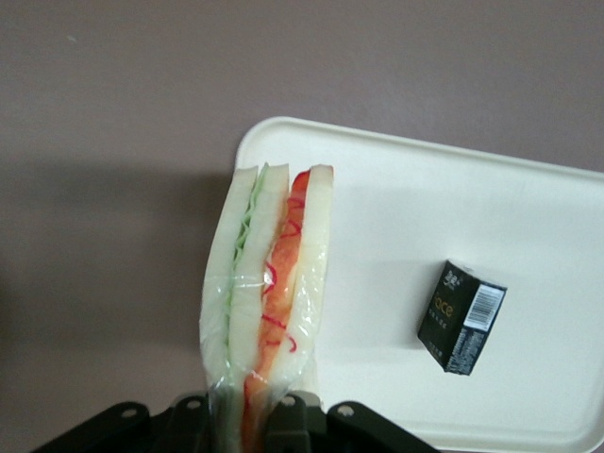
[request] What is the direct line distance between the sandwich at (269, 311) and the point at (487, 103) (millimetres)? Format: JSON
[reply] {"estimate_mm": 255}
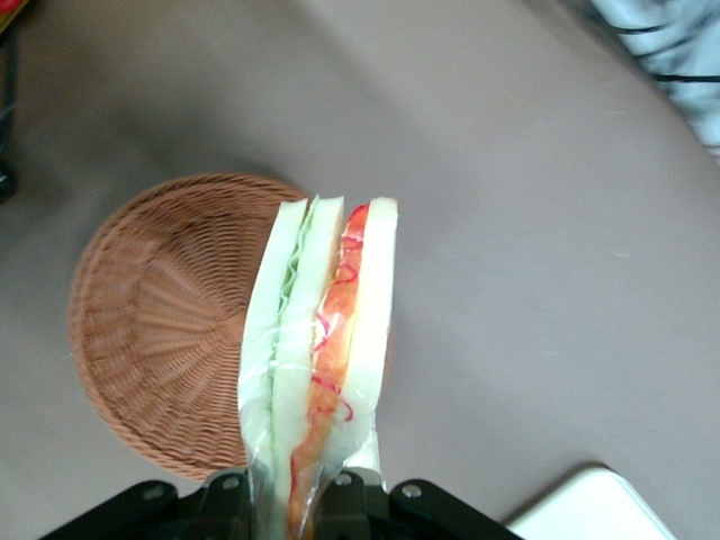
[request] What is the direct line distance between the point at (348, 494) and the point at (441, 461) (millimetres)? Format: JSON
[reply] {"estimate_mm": 401}
